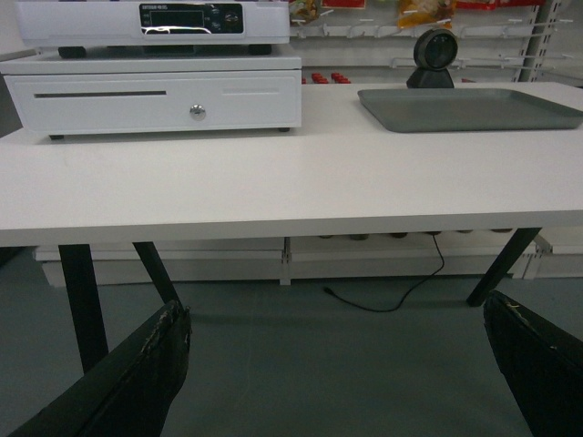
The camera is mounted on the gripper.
When the point at 373,135 and the point at 464,187 are compared by camera distance, the farther is the point at 373,135.
The distance between the lens and the point at 532,59 is 143 cm.
Looking at the point at 270,199 and the point at 504,346, what sits nearer the lens is the point at 504,346.
The depth of the point at 271,175 is 45 cm.
In the real scene, the point at 271,175 and the point at 373,135 are separated by 23 cm, point to point.
